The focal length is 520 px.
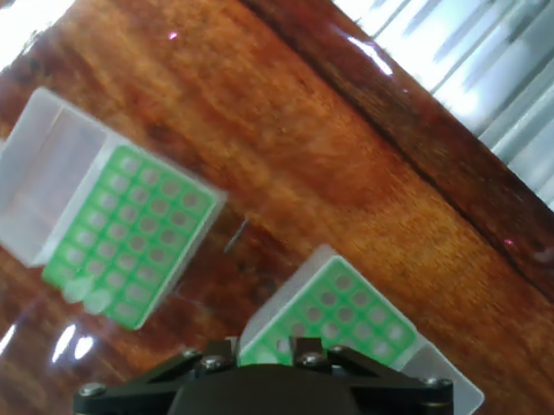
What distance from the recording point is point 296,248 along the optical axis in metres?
0.529

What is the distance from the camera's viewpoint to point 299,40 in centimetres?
51.9

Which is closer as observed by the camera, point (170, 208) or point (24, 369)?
point (170, 208)

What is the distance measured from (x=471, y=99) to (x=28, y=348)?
51.6cm

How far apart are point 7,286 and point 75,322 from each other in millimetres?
79

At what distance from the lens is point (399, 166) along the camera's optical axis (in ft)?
1.716

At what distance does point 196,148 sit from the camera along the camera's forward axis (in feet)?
1.726

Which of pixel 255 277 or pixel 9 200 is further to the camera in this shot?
pixel 255 277

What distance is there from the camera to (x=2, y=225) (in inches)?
17.80

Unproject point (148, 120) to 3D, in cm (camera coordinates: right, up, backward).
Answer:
(-13.0, 8.8, -52.5)

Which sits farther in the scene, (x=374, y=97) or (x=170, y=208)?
(x=374, y=97)

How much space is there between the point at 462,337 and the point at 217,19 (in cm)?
40.3

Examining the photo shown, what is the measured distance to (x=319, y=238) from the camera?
528mm

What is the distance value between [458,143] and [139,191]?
317 millimetres

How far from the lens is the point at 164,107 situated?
0.524 metres

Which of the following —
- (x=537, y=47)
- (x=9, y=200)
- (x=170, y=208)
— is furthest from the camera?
(x=537, y=47)

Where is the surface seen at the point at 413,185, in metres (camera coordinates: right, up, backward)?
(0.137, 0.023, -0.524)

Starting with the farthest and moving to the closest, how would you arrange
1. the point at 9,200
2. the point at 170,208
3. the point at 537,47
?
the point at 537,47 > the point at 9,200 > the point at 170,208

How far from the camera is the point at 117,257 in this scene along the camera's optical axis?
1.302 ft

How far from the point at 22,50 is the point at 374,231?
1.308 ft

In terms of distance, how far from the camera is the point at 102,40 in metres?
0.522

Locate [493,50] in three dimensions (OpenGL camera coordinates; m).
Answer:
(0.214, 0.156, -0.518)
